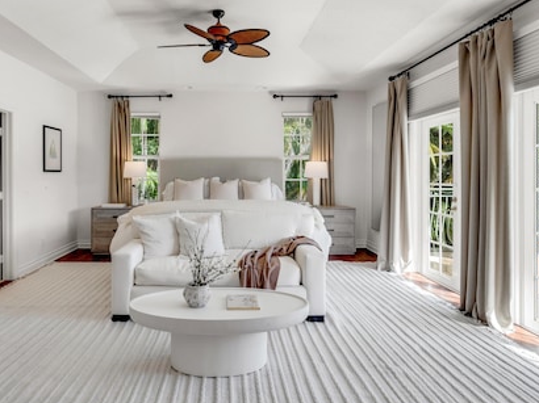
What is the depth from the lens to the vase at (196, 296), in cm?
283.2
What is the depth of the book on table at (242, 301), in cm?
285.9
